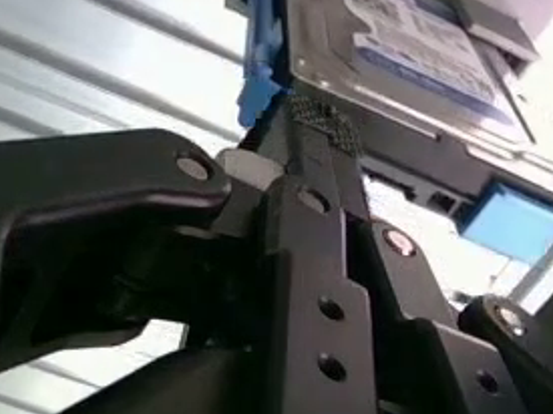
Checking: how far is the spot at pixel (238, 340) from my camera right now? (Unit: cm) Leave out the unit. 10.1
Can you tell how much farther the camera is from the spot at pixel (69, 13) than from the spot at pixel (350, 334)? (Unit: cm) Leave out the unit. 27.1
Distance of the spot at pixel (352, 87) from the lens? (Unit: cm) Leave out the unit. 22.1
